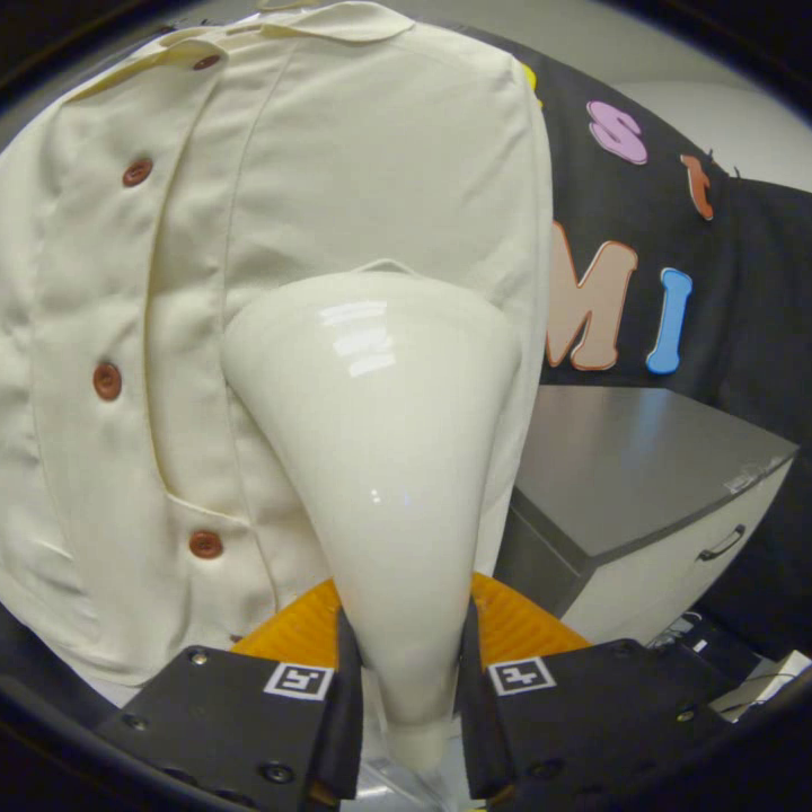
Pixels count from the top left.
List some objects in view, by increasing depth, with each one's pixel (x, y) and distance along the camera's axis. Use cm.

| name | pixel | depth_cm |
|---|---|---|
| brown letter M | [589, 308] | 62.1 |
| blue letter I | [664, 358] | 76.2 |

